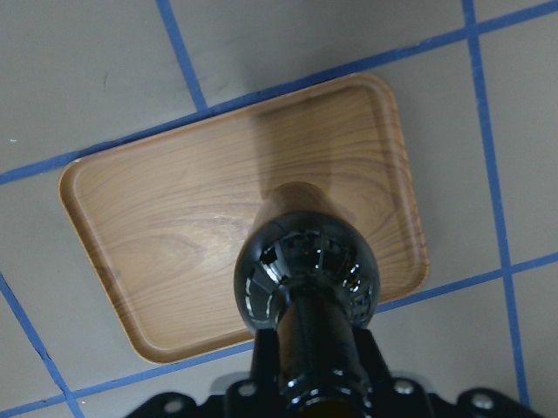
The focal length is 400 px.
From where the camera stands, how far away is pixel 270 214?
229mm

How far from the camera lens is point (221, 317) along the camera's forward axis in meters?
0.416

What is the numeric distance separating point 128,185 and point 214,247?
0.099 m

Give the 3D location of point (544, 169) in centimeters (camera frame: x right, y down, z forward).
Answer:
(25.3, -3.8, 38.9)

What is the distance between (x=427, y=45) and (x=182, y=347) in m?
0.377

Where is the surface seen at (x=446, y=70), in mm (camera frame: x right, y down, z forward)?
(145, -122, 356)

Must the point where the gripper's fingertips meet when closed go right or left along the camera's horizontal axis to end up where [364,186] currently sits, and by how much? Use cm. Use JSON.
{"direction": "right", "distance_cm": 6.6}

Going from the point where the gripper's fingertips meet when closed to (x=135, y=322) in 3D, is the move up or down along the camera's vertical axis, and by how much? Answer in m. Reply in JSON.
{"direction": "down", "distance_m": 0.059}

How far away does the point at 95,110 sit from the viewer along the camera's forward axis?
35.0cm

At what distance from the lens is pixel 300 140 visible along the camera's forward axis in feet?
1.200

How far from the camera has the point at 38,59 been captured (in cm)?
33.6

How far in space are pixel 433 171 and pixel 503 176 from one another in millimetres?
70

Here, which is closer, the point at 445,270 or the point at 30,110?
the point at 30,110

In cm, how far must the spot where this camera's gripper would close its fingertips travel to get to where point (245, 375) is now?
31.2

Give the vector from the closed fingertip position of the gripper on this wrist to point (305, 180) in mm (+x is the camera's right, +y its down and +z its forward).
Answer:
(9, -84, 216)

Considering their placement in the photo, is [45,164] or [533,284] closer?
[45,164]

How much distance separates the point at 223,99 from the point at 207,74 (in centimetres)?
2.5

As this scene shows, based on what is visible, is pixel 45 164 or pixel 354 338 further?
pixel 45 164

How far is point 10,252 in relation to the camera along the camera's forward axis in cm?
38.4

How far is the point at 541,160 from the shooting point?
0.386m

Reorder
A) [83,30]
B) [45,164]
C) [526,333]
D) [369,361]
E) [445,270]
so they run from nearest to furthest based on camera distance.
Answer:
[369,361] → [83,30] → [45,164] → [445,270] → [526,333]

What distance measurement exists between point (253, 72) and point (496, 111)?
22.4 centimetres

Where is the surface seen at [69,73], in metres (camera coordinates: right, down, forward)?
(-0.181, -0.114, 0.341)

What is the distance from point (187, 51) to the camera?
0.341m

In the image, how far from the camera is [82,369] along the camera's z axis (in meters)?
0.427

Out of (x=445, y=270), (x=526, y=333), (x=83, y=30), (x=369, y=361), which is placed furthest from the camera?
(x=526, y=333)

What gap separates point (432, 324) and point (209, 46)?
0.357 meters
